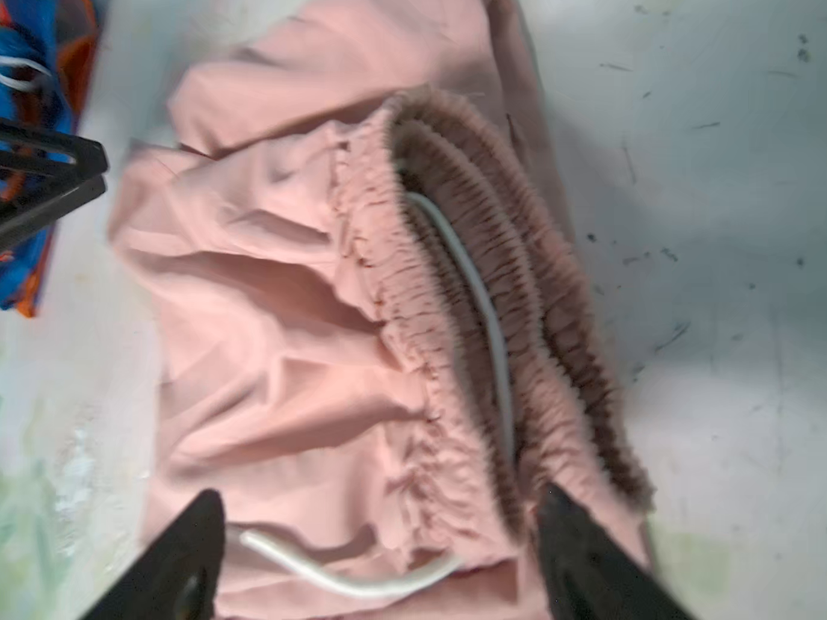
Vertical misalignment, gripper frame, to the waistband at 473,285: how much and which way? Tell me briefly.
Just 3 cm up.
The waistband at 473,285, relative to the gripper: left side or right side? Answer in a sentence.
It's right for the waistband at 473,285.
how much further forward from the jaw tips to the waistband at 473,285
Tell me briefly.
Around 5 cm to go.
